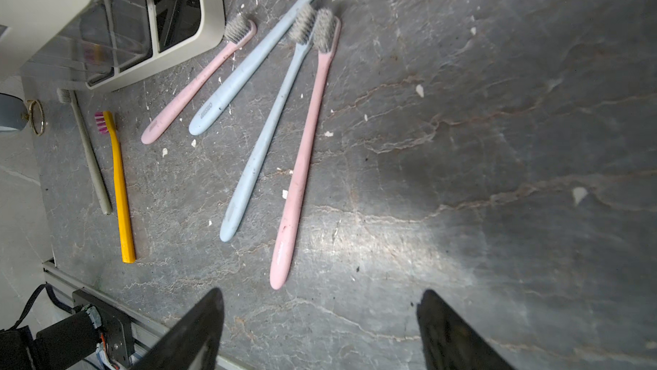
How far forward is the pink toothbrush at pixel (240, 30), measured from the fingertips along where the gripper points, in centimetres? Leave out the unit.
13.1
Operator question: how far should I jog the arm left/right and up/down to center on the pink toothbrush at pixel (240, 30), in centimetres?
left by 6.2; up by 8.7
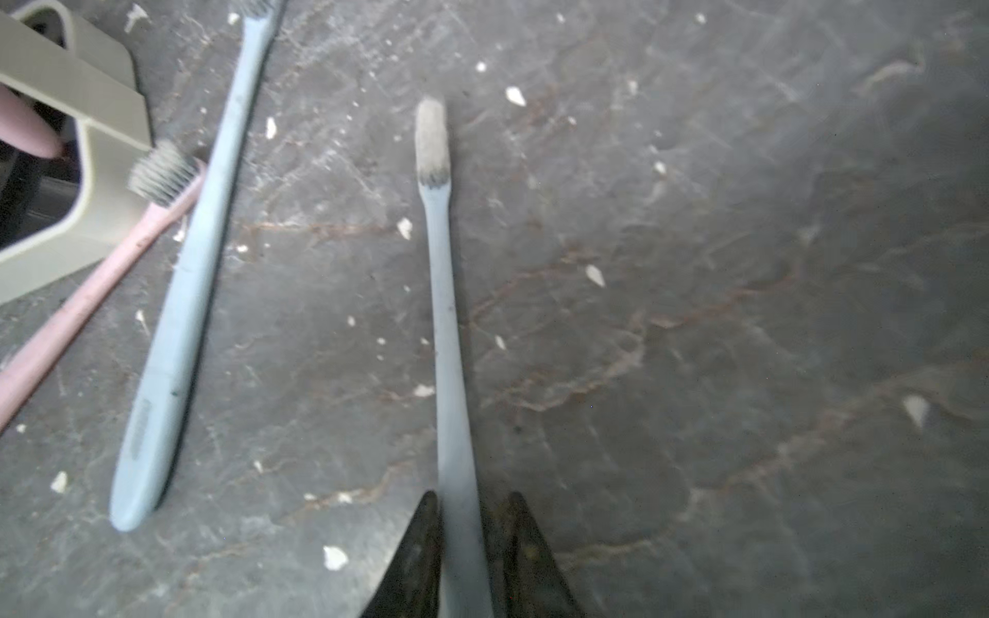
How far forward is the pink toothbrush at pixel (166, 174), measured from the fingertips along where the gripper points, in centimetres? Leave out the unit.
5.5
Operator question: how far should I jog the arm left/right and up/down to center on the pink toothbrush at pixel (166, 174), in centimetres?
left by 10.1; up by 7.4
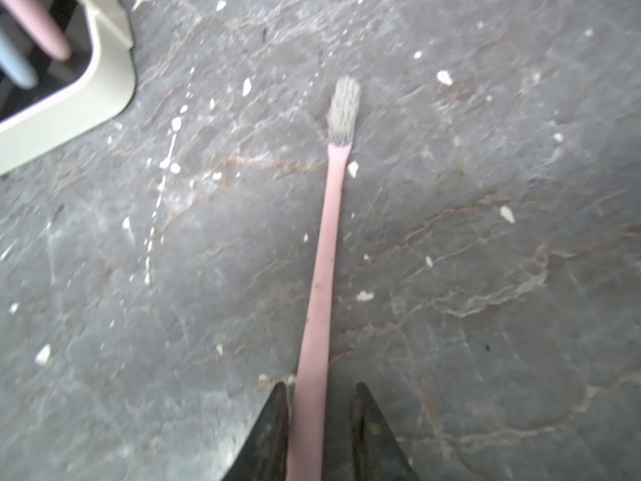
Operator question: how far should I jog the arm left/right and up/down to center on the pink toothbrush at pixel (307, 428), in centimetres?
left by 0.7; down by 1.2
